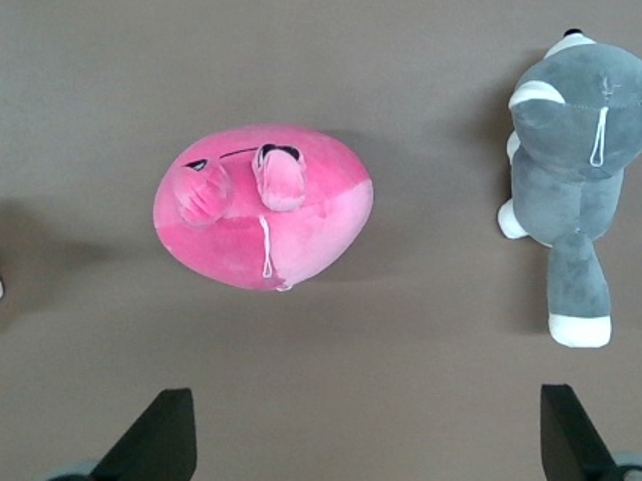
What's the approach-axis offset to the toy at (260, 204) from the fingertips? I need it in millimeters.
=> 285 millimeters.
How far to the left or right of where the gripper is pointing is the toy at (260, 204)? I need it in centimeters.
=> Left: 9.8 centimeters.
